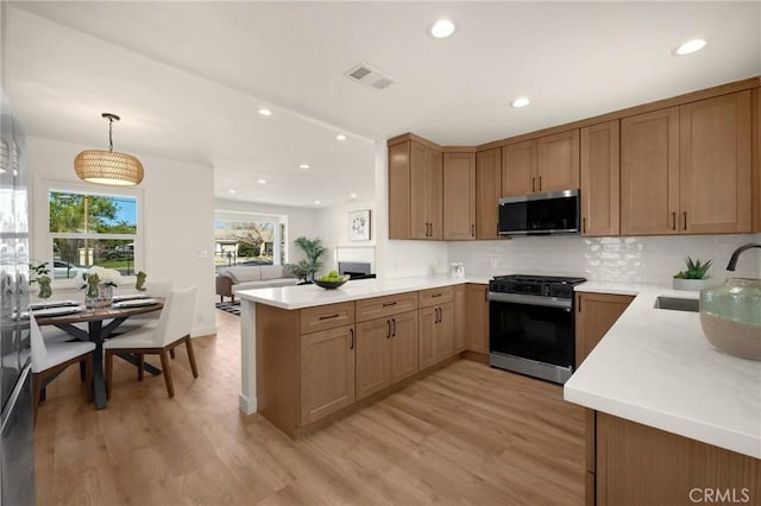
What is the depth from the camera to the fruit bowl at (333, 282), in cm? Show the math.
Edges: (314, 282), (349, 279)
Real size across the view ≈ 29.0 cm
Size in pixels = √((349 - 314)² + (282 - 279)²) = 35 px
Focal length ≈ 320 px
Depth = focal length × real size / size in pixels = 320 × 29.0 / 35 = 265.1 cm
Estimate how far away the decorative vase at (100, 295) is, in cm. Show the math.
Edges: (85, 296), (113, 296)
Real size across the view ≈ 25.9 cm
Size in pixels = 113 - 85 = 28 px
Depth = focal length × real size / size in pixels = 320 × 25.9 / 28 = 296.0 cm
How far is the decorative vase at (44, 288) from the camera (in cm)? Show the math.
Edges: (44, 276), (45, 299)
Real size across the view ≈ 20.1 cm
Size in pixels = √((45 - 44)² + (299 - 276)²) = 23 px
Depth = focal length × real size / size in pixels = 320 × 20.1 / 23 = 279.7 cm
